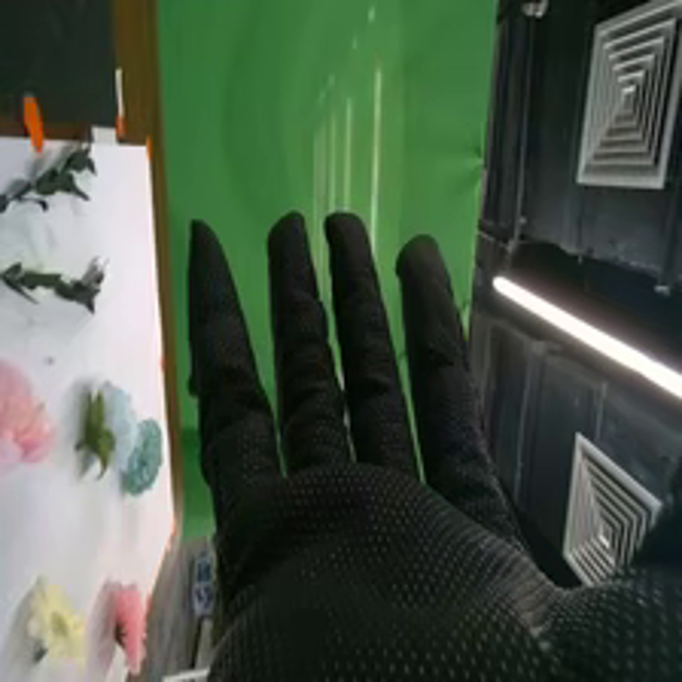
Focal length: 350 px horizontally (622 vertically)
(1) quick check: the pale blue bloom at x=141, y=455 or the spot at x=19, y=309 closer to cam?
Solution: The spot at x=19, y=309.
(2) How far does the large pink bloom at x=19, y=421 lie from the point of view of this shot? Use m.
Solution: About 0.22 m.
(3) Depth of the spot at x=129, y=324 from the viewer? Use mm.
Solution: About 381 mm.
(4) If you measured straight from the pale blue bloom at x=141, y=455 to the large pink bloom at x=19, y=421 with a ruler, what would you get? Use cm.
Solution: About 17 cm.
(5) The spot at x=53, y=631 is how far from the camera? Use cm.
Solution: About 25 cm.
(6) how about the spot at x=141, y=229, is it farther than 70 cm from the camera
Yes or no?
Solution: No.
